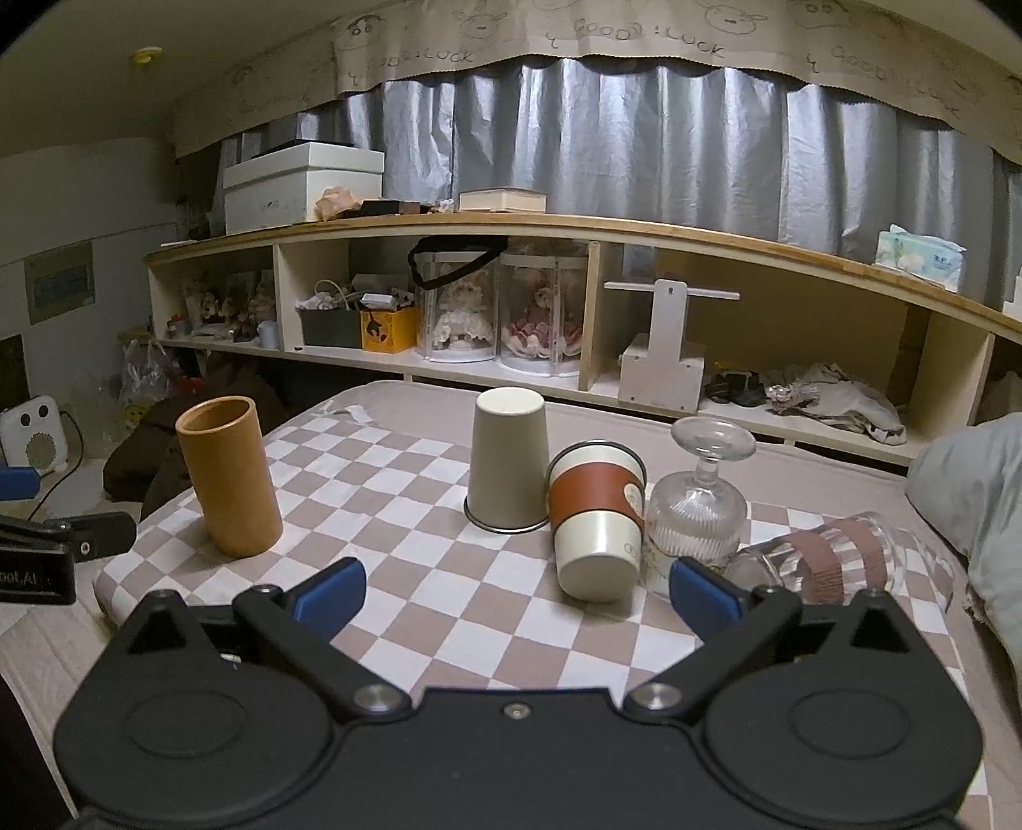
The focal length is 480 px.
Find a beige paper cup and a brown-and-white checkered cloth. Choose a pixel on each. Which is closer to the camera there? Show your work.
Beige paper cup: pixel (505, 500), depth: about 40.0 cm
Brown-and-white checkered cloth: pixel (463, 603), depth: about 32.9 cm
Compare the depths: 32.9 < 40.0
Closer: brown-and-white checkered cloth
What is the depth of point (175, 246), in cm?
103.4
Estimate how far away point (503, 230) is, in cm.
72.8
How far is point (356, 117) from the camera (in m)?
1.017
